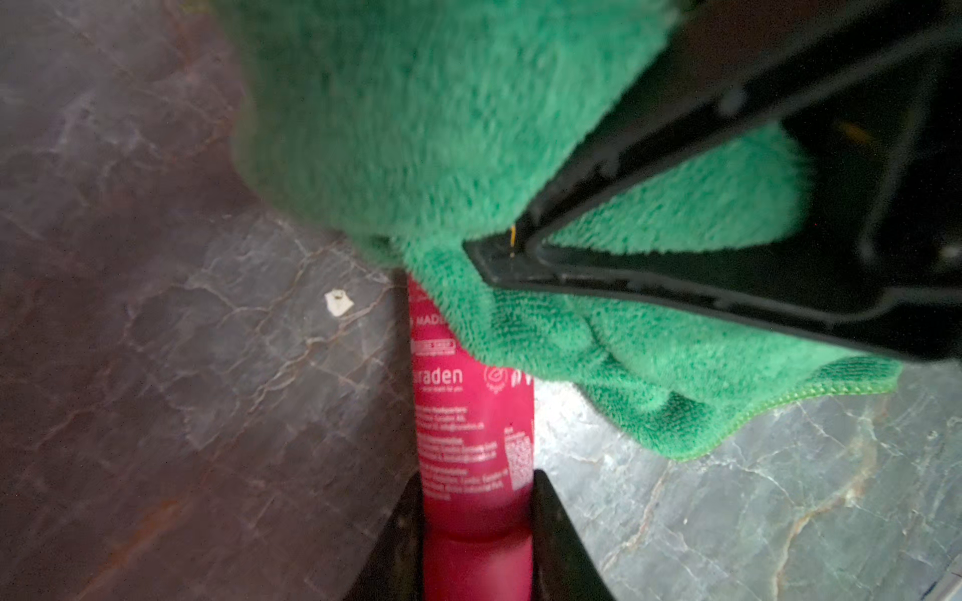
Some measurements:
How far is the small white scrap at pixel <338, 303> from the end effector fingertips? 6.3 cm
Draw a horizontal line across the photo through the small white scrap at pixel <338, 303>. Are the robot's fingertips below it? yes
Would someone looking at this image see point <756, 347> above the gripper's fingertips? yes
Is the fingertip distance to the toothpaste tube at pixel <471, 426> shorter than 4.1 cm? yes
